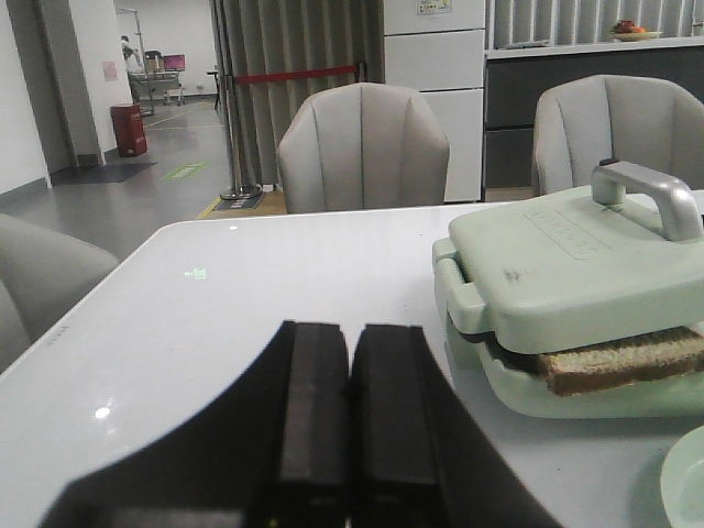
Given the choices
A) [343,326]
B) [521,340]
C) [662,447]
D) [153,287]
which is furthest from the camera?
[153,287]

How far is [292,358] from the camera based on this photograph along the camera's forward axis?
10.0 cm

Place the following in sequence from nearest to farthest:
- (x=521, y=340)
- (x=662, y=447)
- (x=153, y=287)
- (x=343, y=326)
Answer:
(x=521, y=340), (x=662, y=447), (x=343, y=326), (x=153, y=287)

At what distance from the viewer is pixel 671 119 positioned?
1.250 meters

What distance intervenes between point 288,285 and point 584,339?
38.8cm

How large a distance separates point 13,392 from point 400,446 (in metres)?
0.518

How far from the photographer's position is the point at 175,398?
0.457 m

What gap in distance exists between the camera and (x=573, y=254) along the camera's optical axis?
15.72 inches

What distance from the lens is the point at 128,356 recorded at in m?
0.525

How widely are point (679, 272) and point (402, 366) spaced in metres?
0.313

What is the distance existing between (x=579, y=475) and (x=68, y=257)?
0.651 m

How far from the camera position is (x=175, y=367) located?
503 mm

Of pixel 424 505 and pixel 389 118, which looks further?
pixel 389 118

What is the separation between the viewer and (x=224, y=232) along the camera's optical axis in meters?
0.874

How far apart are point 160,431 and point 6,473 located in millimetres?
104

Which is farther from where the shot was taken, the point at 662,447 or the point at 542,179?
the point at 542,179

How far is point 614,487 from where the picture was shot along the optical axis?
34.4 cm

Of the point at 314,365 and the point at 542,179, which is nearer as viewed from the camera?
the point at 314,365

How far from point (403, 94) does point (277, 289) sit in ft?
3.125

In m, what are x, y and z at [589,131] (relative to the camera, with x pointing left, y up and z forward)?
(-0.557, 0.259, 1.288)

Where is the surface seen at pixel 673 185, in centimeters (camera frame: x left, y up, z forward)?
(-22.3, 3.9, 38.0)

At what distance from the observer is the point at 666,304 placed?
13.30 inches

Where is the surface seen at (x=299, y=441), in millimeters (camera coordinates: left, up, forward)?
(8, -29, 79)
